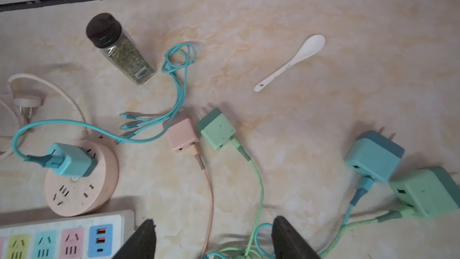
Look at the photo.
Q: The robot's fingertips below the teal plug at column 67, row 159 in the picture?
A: Yes.
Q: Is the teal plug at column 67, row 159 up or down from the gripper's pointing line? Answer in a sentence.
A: In the gripper frame, the vertical direction toward the teal plug at column 67, row 159 is down.
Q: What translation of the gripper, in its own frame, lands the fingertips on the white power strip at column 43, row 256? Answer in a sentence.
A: You'd move 22.1 cm to the left, 17.2 cm down and 8.4 cm forward.
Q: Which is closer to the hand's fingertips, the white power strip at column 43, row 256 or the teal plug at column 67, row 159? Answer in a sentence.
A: The teal plug, it's closer.
